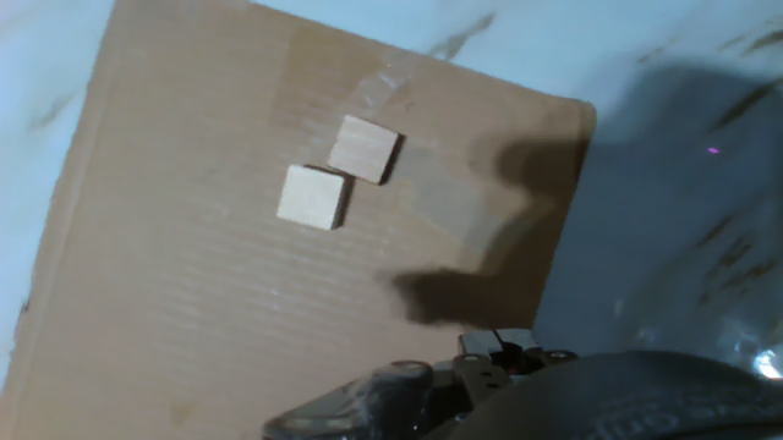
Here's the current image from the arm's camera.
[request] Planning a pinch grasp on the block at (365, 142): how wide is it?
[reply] About 0.029 meters.
